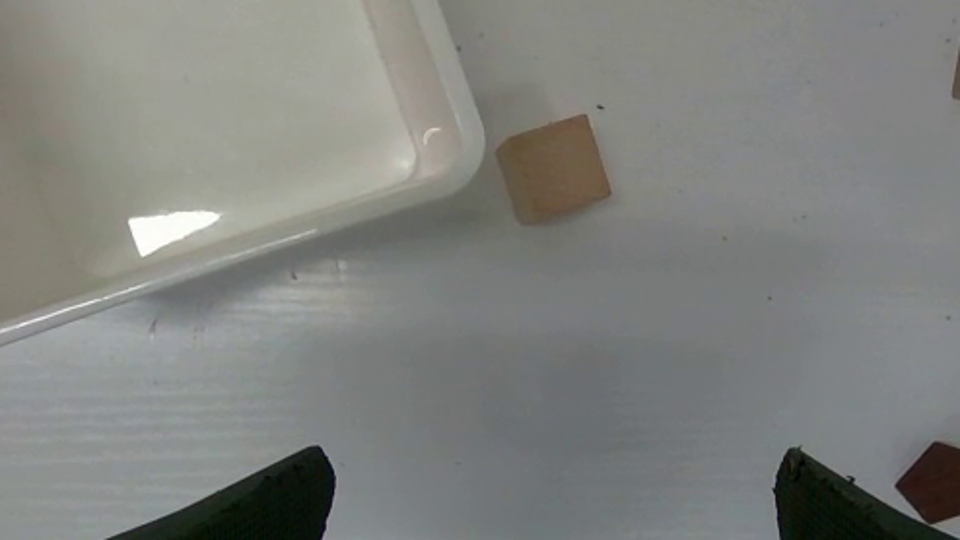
the white tray distance from lens: 259 mm
the cube located at column 550, row 164 width estimate: 34 mm
